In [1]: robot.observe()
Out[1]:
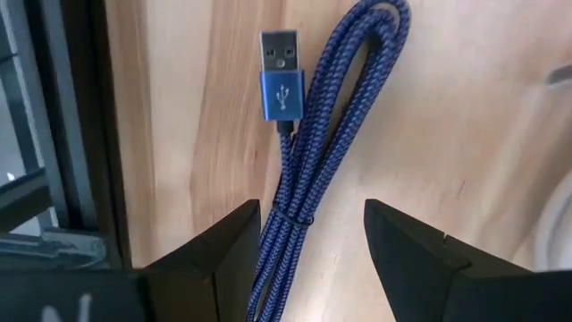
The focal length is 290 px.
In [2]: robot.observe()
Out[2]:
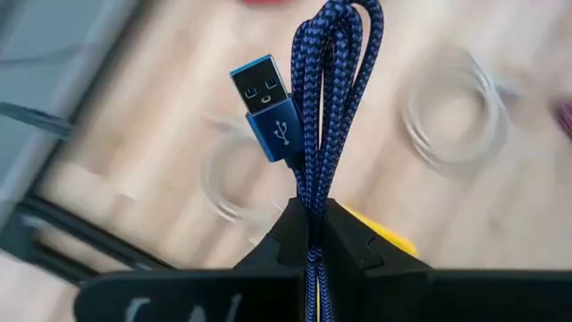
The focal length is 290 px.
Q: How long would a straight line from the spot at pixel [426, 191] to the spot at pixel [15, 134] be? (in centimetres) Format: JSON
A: {"estimate_cm": 55.9}
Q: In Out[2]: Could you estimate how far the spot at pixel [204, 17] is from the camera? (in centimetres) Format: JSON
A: {"estimate_cm": 40.1}
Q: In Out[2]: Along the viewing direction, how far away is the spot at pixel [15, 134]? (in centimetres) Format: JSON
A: {"estimate_cm": 37.2}
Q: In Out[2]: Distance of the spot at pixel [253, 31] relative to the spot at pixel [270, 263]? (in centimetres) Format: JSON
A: {"estimate_cm": 40.2}
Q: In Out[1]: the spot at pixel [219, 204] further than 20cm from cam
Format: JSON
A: {"estimate": false}
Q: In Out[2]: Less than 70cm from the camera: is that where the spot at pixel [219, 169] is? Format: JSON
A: {"estimate": true}
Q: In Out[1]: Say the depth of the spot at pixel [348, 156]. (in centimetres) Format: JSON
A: {"estimate_cm": 10.9}
